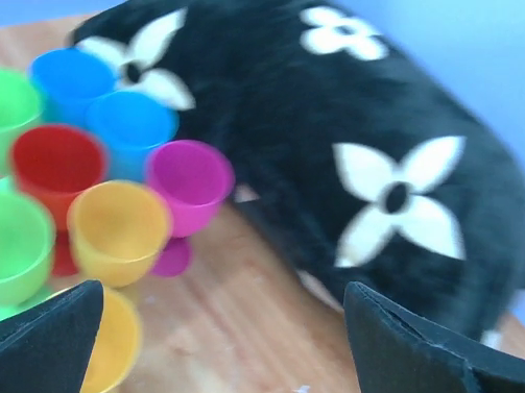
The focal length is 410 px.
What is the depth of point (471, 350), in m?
0.085
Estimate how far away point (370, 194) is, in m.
0.423
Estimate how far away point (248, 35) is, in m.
0.465
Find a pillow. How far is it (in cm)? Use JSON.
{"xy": [373, 179], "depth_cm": 42.2}
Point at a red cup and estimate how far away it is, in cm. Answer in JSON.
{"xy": [57, 161], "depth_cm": 41.0}
